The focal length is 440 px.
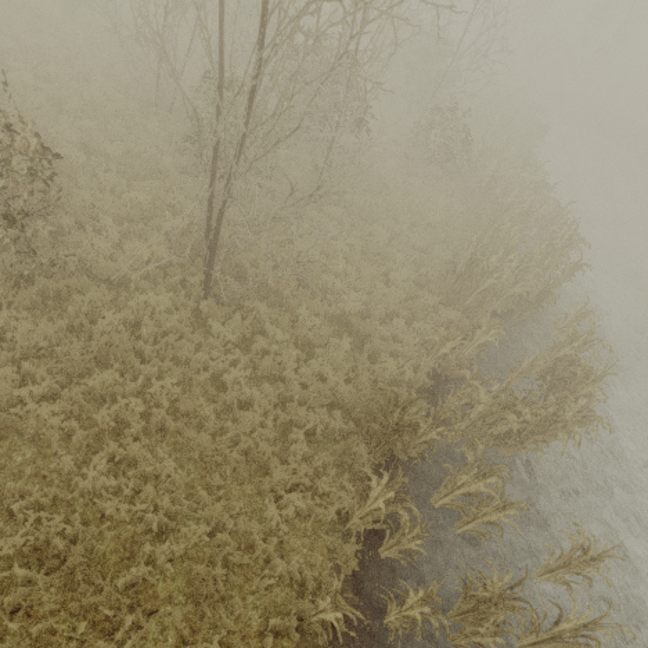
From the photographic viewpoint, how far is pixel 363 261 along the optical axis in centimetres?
1174

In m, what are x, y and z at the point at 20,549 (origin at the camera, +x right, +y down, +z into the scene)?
(-3.70, 2.73, 5.11)

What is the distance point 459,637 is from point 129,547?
468cm

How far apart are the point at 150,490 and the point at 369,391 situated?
4089mm

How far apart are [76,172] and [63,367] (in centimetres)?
543

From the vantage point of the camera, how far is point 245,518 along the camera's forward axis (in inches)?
247

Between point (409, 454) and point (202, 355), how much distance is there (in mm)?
4102

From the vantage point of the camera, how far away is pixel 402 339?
34.5ft

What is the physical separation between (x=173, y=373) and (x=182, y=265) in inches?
118

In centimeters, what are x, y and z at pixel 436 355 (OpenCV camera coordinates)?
(232, 64, 963)

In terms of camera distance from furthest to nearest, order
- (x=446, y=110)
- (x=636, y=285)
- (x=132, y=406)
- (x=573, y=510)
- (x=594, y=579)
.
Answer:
(x=636, y=285) → (x=446, y=110) → (x=573, y=510) → (x=594, y=579) → (x=132, y=406)

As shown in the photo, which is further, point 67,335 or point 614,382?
point 614,382

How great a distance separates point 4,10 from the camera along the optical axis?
46.9 ft

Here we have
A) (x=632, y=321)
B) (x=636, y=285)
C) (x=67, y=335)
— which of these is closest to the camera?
(x=67, y=335)

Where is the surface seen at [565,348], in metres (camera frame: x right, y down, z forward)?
(5.57, 0.55, 10.96)

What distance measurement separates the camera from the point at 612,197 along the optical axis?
27809mm

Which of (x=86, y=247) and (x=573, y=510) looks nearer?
(x=86, y=247)

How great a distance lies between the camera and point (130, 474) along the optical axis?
6.07m

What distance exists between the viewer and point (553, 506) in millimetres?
9153

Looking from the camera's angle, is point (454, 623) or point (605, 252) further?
point (605, 252)

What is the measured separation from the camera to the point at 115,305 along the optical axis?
26.8 feet
